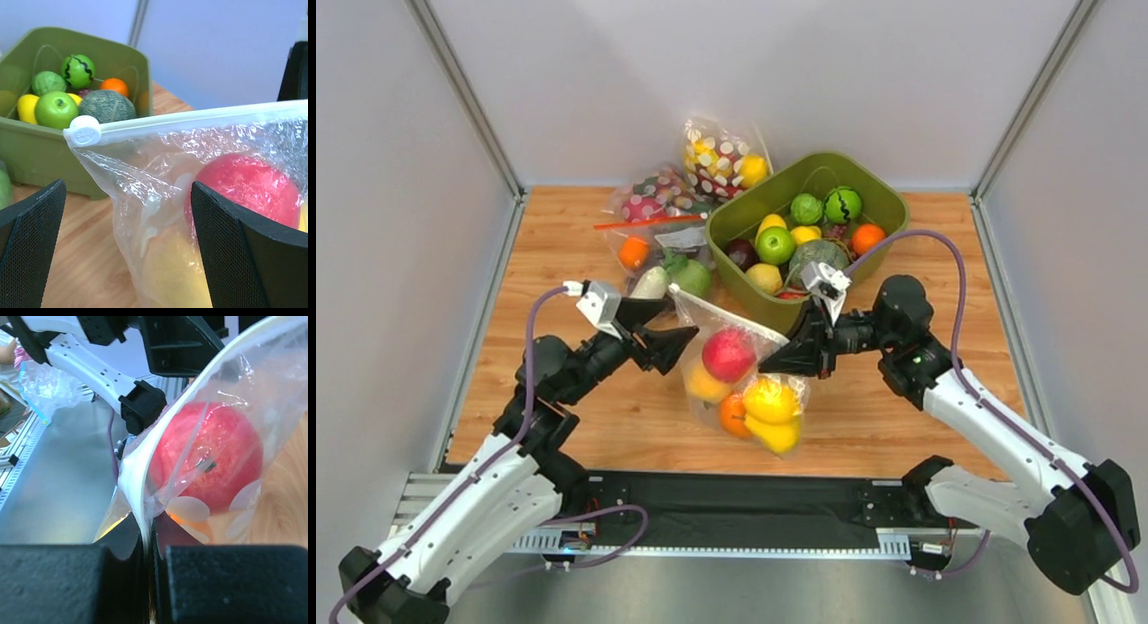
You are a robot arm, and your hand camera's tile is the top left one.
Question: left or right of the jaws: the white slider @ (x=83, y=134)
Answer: left

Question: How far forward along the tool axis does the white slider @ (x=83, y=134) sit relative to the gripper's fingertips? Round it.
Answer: 1 centimetre

